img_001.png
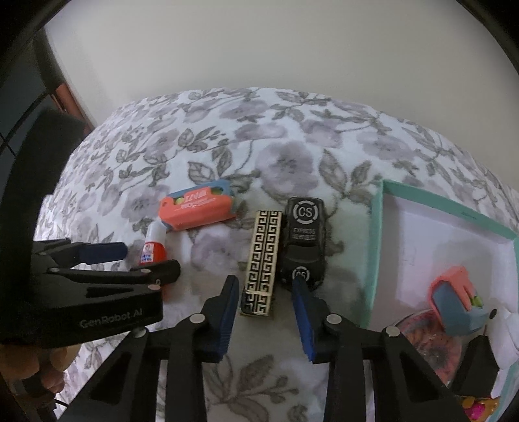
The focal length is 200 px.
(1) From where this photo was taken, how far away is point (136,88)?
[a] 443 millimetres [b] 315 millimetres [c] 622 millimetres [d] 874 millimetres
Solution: a
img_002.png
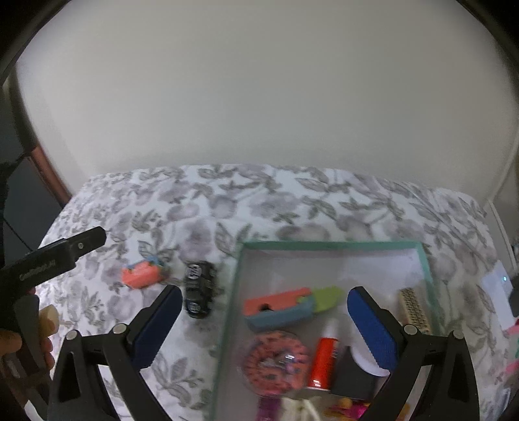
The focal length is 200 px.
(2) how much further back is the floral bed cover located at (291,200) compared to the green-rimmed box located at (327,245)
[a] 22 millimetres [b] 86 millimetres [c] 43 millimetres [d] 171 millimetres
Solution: b
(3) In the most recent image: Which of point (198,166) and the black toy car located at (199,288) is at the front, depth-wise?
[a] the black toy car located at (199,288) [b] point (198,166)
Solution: a
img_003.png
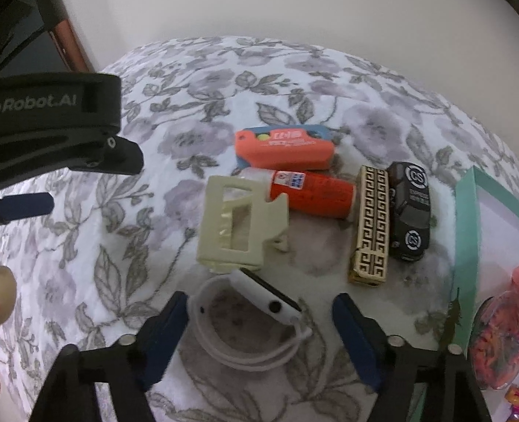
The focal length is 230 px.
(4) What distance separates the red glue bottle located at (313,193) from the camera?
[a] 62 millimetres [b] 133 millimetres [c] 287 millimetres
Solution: b
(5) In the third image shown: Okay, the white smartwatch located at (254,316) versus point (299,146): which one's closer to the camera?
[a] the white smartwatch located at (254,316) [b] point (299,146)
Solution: a
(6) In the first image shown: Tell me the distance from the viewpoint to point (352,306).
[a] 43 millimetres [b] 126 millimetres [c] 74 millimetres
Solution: b
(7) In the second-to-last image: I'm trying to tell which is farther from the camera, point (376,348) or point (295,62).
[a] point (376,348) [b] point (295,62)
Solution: b
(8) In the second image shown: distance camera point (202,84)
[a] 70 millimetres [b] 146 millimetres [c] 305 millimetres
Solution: c
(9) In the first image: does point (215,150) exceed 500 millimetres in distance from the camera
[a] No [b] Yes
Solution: a
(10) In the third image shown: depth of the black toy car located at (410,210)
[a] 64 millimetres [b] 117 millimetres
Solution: b
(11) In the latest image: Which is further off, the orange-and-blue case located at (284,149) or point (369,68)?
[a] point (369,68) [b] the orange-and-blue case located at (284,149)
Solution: a
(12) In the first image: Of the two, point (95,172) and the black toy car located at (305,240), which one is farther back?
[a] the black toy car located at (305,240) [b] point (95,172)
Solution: b
